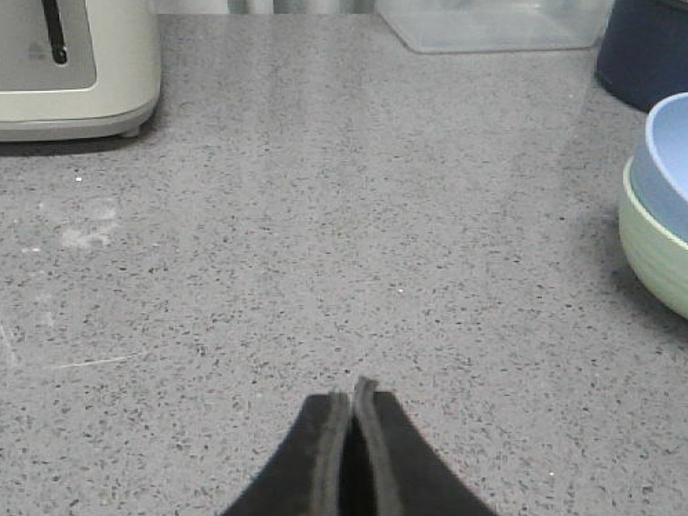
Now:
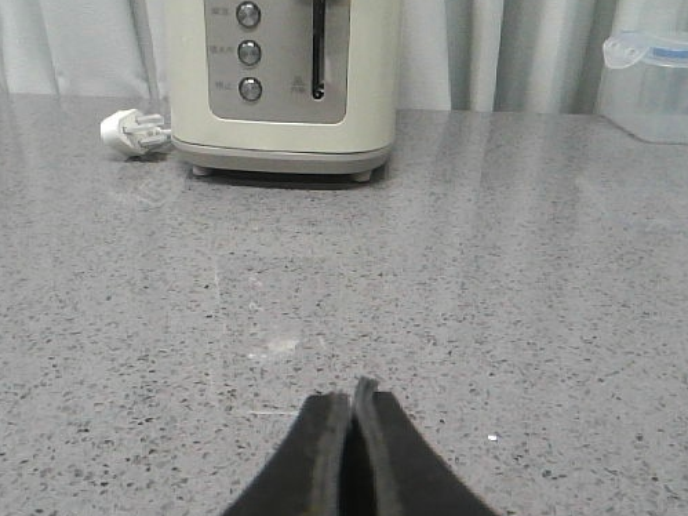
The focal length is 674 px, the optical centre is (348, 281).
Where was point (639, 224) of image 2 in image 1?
[399, 169]
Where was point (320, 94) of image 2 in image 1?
[64, 59]
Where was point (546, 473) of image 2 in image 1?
hidden
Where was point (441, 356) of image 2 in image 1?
[209, 370]
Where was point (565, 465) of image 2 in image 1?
hidden
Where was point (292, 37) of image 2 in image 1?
[18, 0]
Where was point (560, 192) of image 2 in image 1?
[332, 133]
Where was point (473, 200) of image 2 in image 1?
[247, 153]
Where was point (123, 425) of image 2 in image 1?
out of view
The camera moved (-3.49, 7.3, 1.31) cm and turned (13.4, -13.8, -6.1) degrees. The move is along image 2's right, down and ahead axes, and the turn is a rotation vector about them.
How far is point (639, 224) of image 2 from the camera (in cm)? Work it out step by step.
Same point in image 1: (399, 169)
Lens distortion: small
With the camera's turn undone = (399, 169) rotated by (-13.4, 13.8, 6.1) degrees = (571, 342)
Disparity in y = 342 - 224 = 118 px
Pixels from centre = 342 - 281 = 61 px
Depth = (focal length * move down - pixels from centre * move ahead) / disparity = (674 * 7.3 - 61 * 1.31) / 118 = (4920.2 - 79.91) / 118 = 4840.29 / 118 = 41.0 cm
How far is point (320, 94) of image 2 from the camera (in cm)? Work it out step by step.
Same point in image 1: (64, 59)
Lens distortion: small
With the camera's turn undone = (64, 59) rotated by (-13.4, 13.8, 6.1) degrees = (264, 215)
Disparity in y = 215 - 94 = 121 px
Pixels from centre = 215 - 281 = -66 px
Depth = (focal length * move down - pixels from centre * move ahead) / disparity = (674 * 7.3 - (-66) * 1.31) / 121 = (4920.2 - (-86.46)) / 121 = 5006.66 / 121 = 41.4 cm
